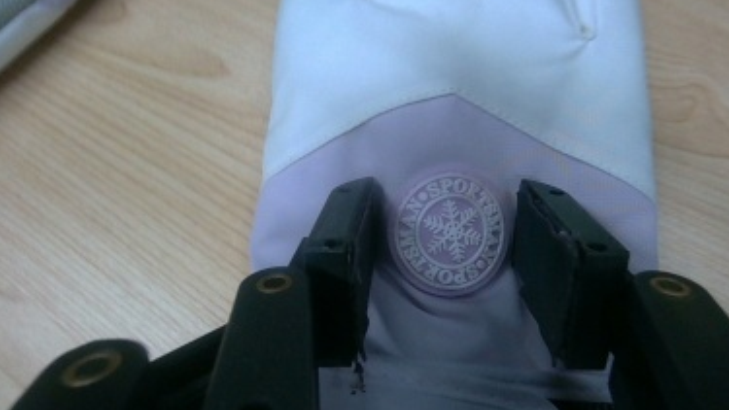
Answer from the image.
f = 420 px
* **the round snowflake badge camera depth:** 9 cm.
